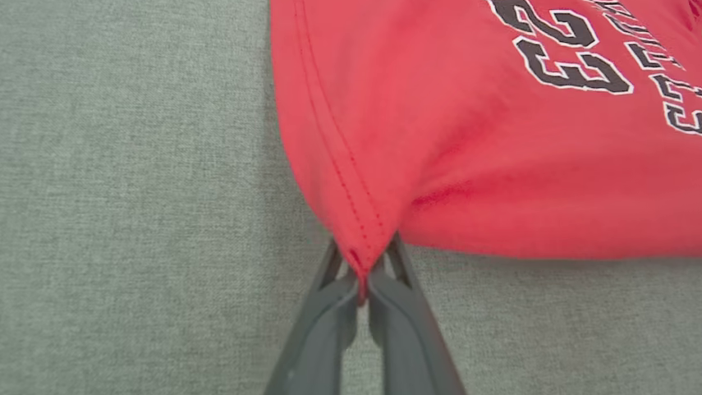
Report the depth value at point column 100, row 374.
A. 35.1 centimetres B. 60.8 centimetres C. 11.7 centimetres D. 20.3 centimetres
C. 11.7 centimetres
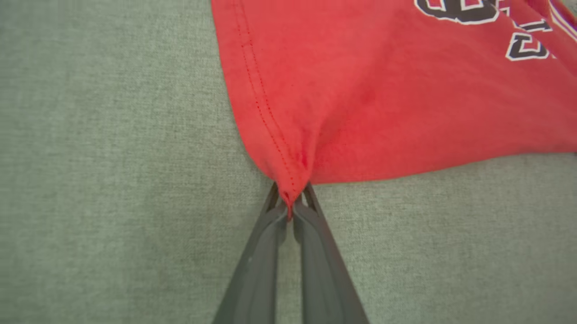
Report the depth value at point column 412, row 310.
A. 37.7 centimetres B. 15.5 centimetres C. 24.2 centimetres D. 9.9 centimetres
D. 9.9 centimetres
